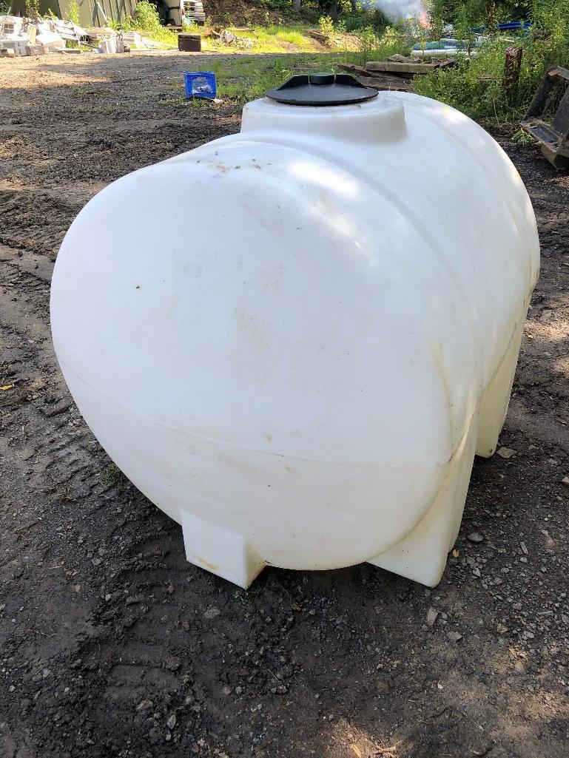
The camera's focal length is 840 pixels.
the tank mounting foot at column 220, row 551 observed depth = 2.84m
closer one (the black tank lid at column 322, row 90, pixel column 201, row 398) = pixel column 201, row 398
the white plastic container at column 305, row 331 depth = 2.24m
distance from camera to pixel column 380, row 146 = 2.65m
